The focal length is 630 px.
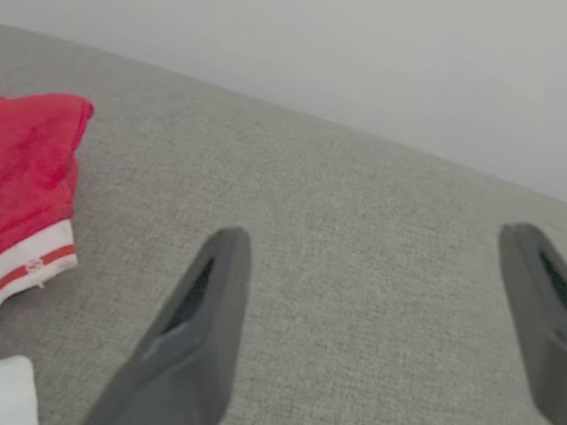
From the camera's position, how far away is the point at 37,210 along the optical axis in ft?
0.82

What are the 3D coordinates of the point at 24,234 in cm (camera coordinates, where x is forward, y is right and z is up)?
(24.5, -9.3, -0.7)

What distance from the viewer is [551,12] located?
0.52m

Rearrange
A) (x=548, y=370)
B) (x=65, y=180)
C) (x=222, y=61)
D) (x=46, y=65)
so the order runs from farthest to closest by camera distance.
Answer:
(x=222, y=61), (x=46, y=65), (x=65, y=180), (x=548, y=370)

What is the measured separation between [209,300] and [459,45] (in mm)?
524

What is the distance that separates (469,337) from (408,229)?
0.08 meters

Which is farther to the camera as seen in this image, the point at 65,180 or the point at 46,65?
the point at 46,65

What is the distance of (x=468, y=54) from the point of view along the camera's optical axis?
56.1cm

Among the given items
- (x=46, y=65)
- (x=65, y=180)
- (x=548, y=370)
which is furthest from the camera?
(x=46, y=65)

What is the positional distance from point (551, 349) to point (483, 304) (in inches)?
9.93

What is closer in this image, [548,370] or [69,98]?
[548,370]

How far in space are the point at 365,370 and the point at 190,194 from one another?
0.14 m

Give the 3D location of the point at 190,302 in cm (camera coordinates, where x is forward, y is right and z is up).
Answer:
(9.3, -1.3, -1.2)

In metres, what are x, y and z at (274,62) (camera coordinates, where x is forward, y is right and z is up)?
(0.606, -0.009, 0.144)

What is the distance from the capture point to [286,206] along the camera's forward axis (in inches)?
14.01

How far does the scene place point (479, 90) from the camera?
1.906 ft

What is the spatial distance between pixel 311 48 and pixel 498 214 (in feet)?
0.90

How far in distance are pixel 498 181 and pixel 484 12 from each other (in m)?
0.19

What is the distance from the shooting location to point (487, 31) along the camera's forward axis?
0.55m

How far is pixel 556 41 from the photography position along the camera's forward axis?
1.763ft

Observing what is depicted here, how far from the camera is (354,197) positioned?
37.6 cm

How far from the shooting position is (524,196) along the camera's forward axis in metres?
0.43
